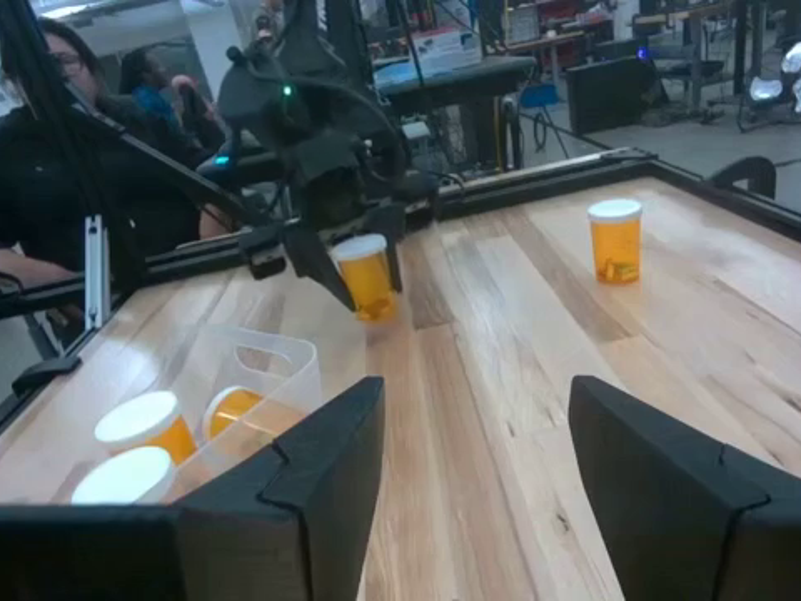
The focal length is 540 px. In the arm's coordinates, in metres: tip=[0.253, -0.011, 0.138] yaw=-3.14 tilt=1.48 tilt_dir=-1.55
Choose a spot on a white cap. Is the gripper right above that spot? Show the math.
White cap: at (130, 478)
Going straight down, the gripper lands: below the image
Gap right in the image ≈ -0.167 m
Gap up in the image ≈ 0.101 m
Image right, in the arm's axes = (cos(yaw), sin(yaw)) = (cos(-3.14), sin(-3.14)) = (-1.000, -0.002)
Image up, in the arm's axes = (-sin(yaw), cos(yaw)) = (0.002, -1.000)
Move = gap right * image right + gap up * image up = -0.167 * (-1.000, -0.002) + 0.101 * (0.002, -1.000) = (0.167, -0.101) m
Goal = tip + move = (0.253, -0.011) + (0.167, -0.101) = (0.420, -0.112) m
Distance to move = sqrt(0.167^2 + (-0.101)^2) = 0.195 m
Lined up (within 0.02 m)? 0.195 >= 0.02, so no
